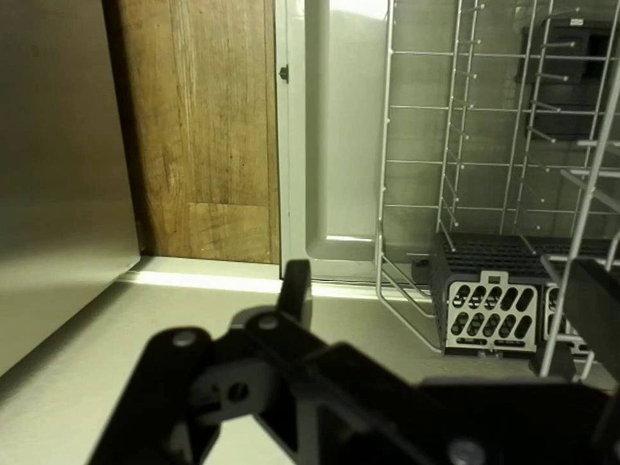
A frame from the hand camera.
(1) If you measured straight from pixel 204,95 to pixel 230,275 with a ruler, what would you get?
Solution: 32.1 centimetres.
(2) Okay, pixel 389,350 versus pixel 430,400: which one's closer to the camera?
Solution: Pixel 430,400.
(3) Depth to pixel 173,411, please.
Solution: 8.8 centimetres.
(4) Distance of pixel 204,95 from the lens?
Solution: 84.3 centimetres.
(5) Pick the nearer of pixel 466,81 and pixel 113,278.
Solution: Pixel 466,81.
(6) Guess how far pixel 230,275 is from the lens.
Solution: 88.2 centimetres.
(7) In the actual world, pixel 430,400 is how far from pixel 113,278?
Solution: 79.7 centimetres.
